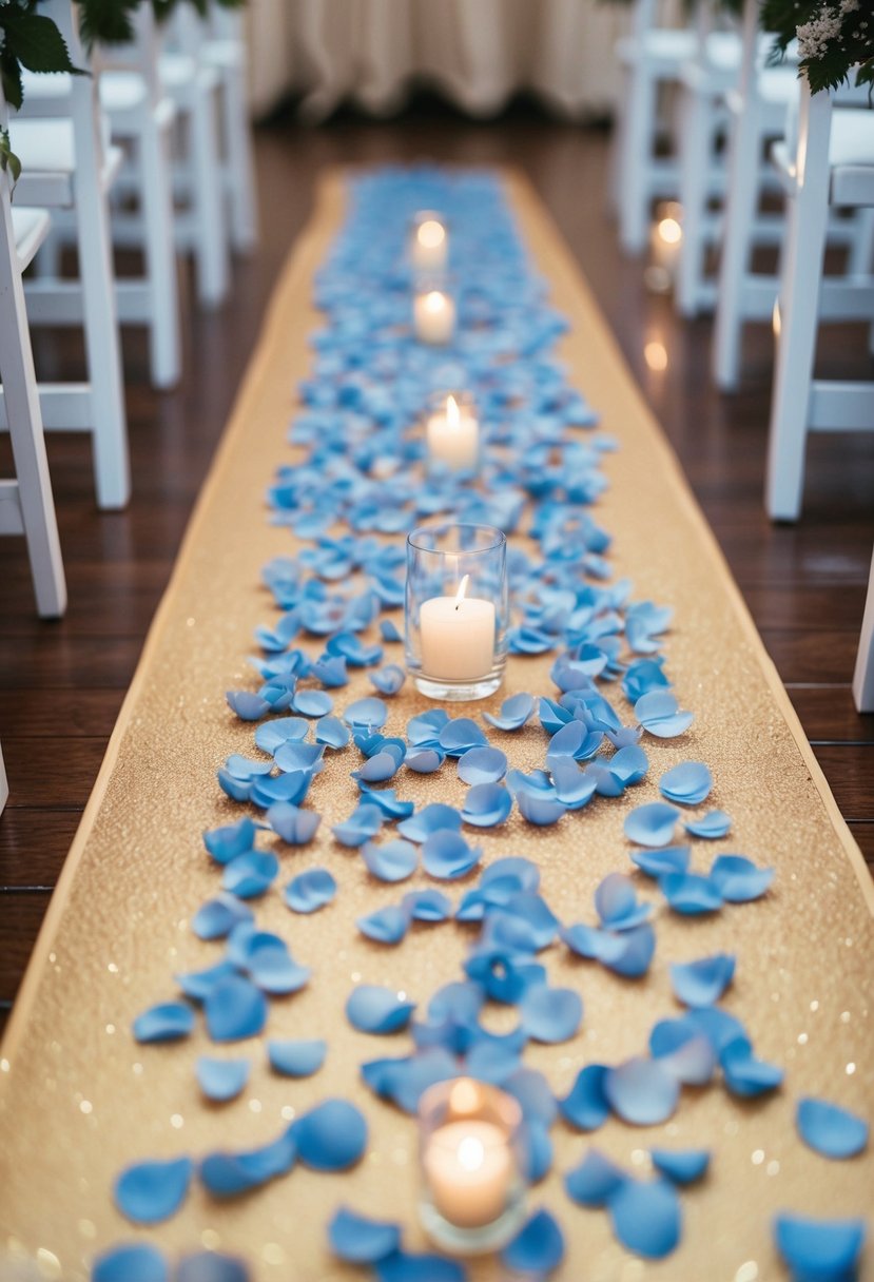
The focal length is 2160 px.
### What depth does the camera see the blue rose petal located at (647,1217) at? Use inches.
51.3

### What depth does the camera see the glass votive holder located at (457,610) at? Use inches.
67.8

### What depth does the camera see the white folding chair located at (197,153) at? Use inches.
115.4

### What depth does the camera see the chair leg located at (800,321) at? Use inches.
80.2

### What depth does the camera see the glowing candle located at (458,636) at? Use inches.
67.9

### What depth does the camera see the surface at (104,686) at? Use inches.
71.6

